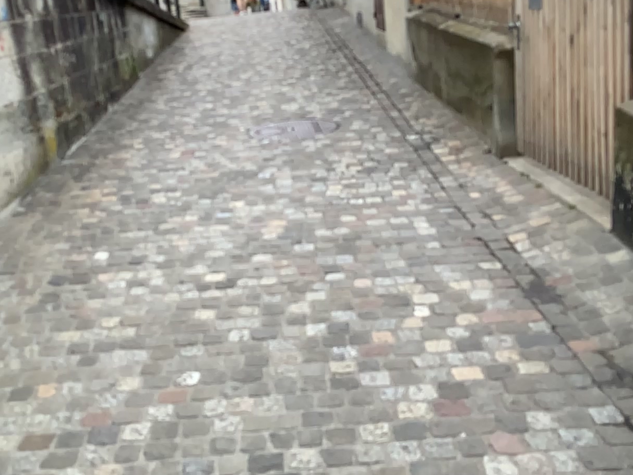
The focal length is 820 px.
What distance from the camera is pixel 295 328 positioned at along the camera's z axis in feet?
10.3

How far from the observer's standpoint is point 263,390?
8.93 ft

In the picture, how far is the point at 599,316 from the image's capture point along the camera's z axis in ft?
10.0

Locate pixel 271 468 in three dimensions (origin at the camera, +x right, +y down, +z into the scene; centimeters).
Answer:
(-13, 65, 233)

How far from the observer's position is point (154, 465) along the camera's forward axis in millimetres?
2369

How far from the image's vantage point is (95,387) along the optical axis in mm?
2806

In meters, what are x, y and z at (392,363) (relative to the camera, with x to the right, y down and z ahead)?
(0.26, 0.43, 2.85)

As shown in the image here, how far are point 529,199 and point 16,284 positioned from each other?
263cm

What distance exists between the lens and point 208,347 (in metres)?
3.02

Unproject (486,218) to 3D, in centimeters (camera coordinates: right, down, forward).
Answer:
(85, -10, 417)

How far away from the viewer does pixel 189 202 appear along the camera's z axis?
4721mm

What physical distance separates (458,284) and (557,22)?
1.65 m

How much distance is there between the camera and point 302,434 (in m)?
2.48

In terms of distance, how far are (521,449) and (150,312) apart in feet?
5.31

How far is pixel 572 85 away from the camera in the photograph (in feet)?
13.6
